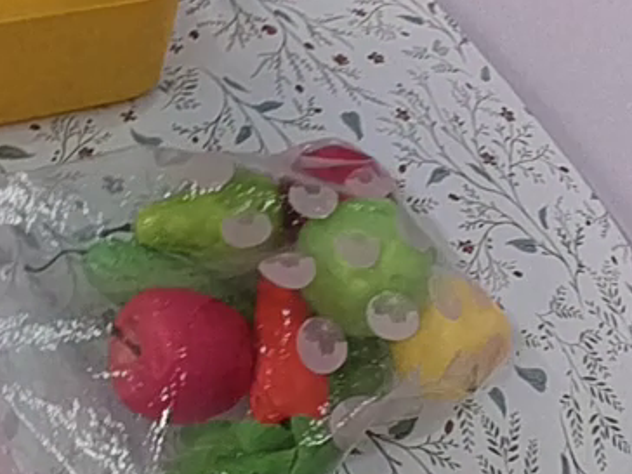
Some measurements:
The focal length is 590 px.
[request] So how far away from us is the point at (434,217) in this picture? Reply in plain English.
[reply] From the lens, the point at (434,217) is about 18.8 in away.
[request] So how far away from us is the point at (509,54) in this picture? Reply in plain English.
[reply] From the lens, the point at (509,54) is about 23.9 in away.
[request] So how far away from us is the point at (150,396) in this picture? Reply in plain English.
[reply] From the lens, the point at (150,396) is about 10.7 in away.
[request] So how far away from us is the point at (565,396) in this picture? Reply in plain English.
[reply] From the lens, the point at (565,396) is about 16.8 in away.
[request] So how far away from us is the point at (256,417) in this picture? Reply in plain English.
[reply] From the lens, the point at (256,417) is about 11.4 in away.
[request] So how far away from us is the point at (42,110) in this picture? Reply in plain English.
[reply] From the lens, the point at (42,110) is about 15.9 in away.
